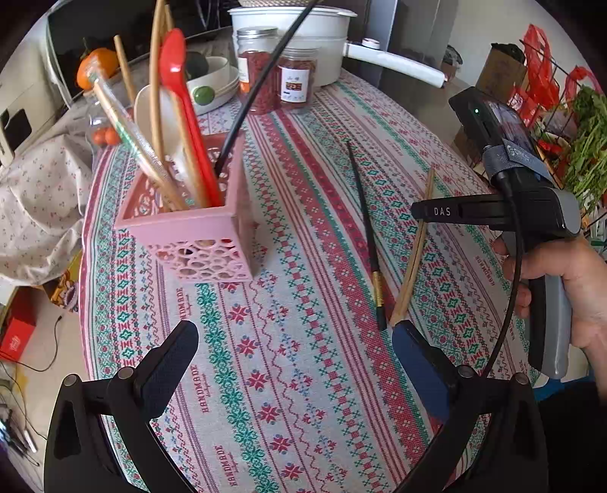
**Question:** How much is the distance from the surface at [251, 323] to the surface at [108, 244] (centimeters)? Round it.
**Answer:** about 20 cm

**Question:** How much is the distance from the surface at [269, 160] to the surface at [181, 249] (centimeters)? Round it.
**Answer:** about 17 cm

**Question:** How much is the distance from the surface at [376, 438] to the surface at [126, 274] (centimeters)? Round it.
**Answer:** about 28 cm

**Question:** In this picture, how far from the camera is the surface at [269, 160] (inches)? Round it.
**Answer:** about 11 in

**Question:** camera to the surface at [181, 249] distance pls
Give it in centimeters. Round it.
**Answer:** about 15 cm

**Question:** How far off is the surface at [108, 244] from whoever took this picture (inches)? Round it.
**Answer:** about 8 in

